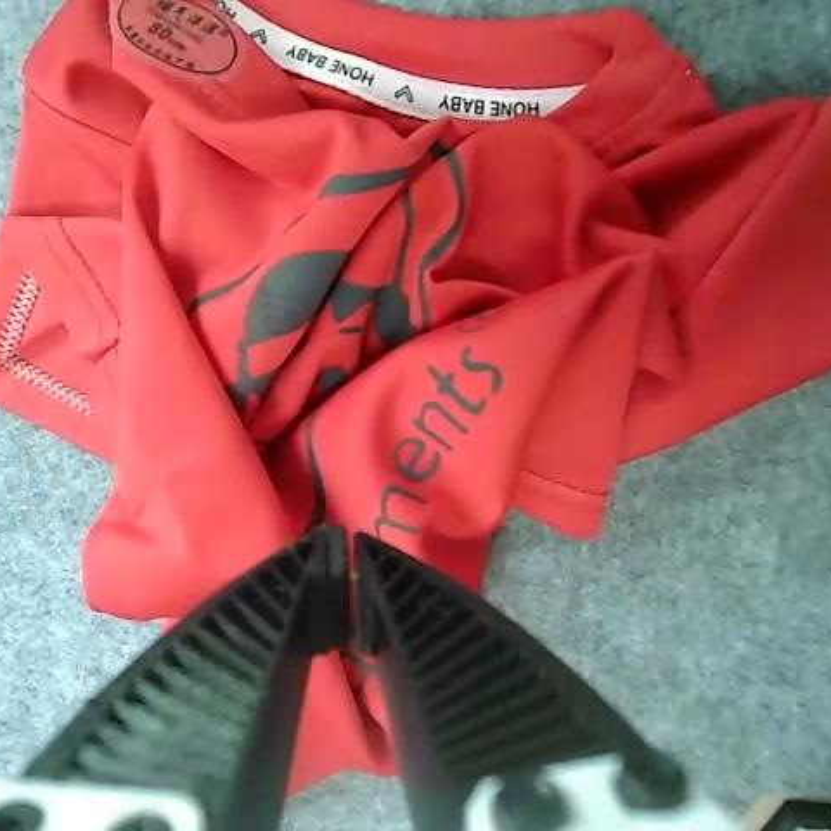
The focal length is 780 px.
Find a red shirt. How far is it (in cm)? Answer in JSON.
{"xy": [388, 272], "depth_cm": 20.2}
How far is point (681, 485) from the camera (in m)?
0.221
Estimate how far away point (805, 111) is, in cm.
17.7
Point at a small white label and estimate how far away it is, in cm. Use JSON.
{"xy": [426, 99], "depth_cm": 20.2}
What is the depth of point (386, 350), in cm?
21.5
